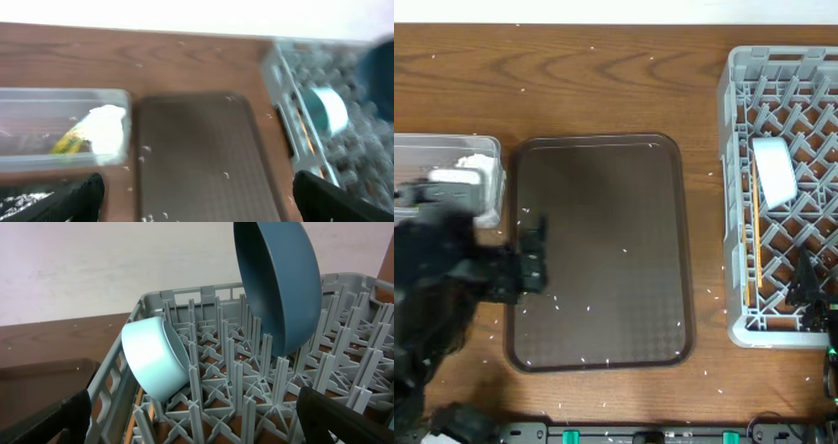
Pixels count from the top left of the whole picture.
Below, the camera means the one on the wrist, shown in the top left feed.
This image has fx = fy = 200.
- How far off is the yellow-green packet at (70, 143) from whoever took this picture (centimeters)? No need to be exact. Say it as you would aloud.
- Thirty-nine centimetres.
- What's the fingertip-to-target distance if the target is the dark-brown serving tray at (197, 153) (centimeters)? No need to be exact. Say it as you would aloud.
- Thirty-six centimetres.
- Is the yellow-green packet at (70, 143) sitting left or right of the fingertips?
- Left.
